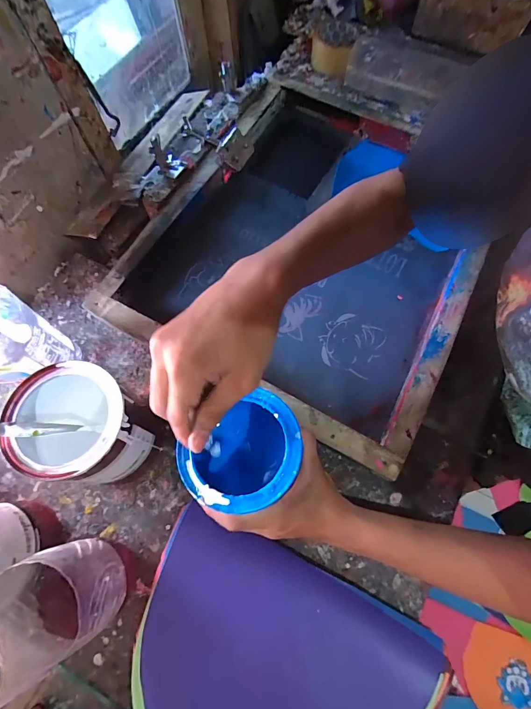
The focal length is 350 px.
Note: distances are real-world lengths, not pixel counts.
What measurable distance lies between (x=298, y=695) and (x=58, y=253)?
70.8cm

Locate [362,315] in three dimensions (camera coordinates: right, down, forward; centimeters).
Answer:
(14.0, -5.6, 49.9)

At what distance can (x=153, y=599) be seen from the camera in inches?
14.55

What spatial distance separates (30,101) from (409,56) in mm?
626

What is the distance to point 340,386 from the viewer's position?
1.513 feet

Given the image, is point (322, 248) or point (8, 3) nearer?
point (322, 248)

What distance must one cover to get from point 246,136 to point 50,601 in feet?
2.253

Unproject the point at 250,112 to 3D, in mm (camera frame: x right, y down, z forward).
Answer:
(-24, -415, 611)

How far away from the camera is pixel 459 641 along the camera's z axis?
2.855 feet

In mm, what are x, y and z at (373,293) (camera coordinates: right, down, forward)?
(162, -90, 513)

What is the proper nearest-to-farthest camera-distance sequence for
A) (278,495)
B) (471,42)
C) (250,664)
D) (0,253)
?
1. (278,495)
2. (250,664)
3. (0,253)
4. (471,42)

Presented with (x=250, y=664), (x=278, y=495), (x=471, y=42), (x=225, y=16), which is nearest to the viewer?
(x=278, y=495)

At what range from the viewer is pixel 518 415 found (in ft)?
1.298

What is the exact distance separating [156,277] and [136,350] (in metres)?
0.108

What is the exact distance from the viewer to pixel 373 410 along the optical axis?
1.488 ft

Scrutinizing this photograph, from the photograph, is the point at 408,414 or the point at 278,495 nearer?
the point at 278,495

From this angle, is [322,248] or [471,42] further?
[471,42]

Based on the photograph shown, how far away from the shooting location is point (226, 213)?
0.557m

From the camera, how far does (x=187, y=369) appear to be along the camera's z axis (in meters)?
0.223

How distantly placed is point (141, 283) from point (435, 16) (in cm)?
77.8

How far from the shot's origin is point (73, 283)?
0.545 meters

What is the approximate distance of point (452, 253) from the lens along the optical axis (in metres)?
0.540

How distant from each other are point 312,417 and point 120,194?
1.573 ft
